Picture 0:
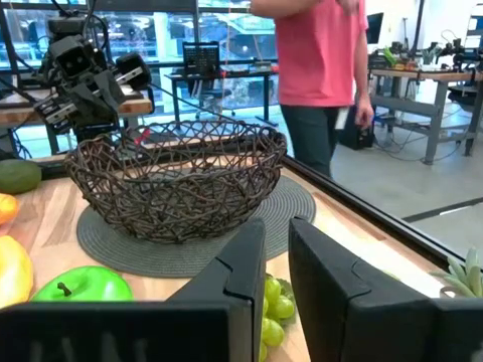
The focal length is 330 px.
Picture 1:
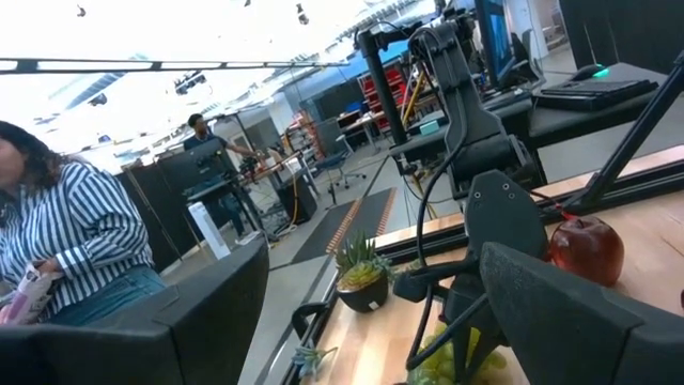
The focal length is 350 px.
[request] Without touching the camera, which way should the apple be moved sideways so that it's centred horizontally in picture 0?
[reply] Right
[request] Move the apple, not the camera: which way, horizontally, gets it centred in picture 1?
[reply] Left
